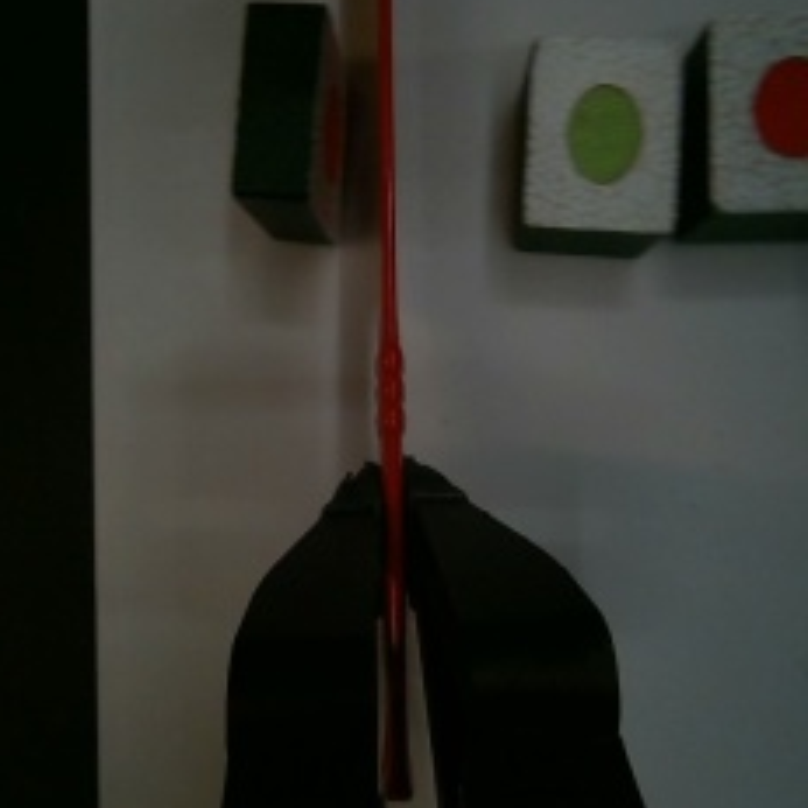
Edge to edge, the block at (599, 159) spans 3.4 centimetres.
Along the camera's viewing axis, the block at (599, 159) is 12.7 centimetres out.
